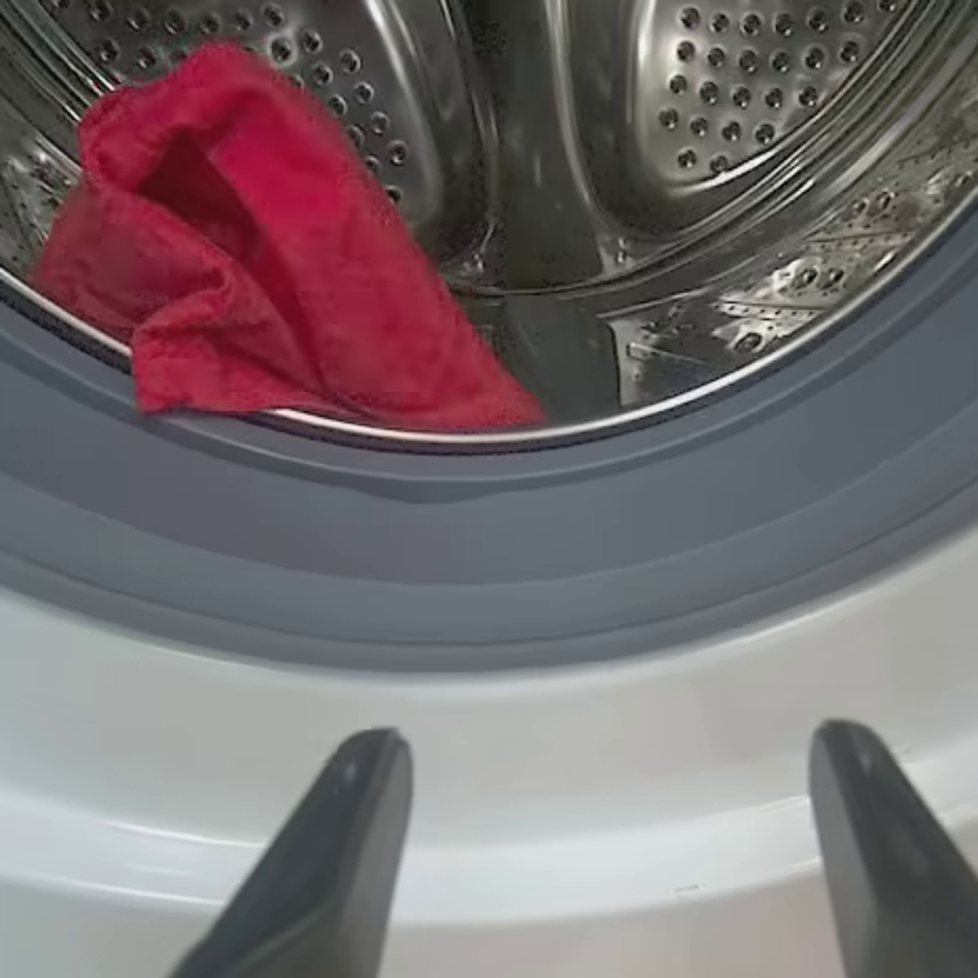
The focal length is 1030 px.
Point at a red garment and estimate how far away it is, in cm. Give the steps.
Pixel: (237, 256)
Endpoints: (137, 392), (393, 207)
Size in pixels = sqrt((393 - 137)**2 + (392 - 207)**2) = 316 px
Real size ~ 7.9 cm
Distance from the camera = focal length * real size / size in pixels = 1030 * 7.9 / 316 = 25.8 cm
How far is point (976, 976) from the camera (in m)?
0.07
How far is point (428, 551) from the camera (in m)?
0.24
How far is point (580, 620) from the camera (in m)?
0.24
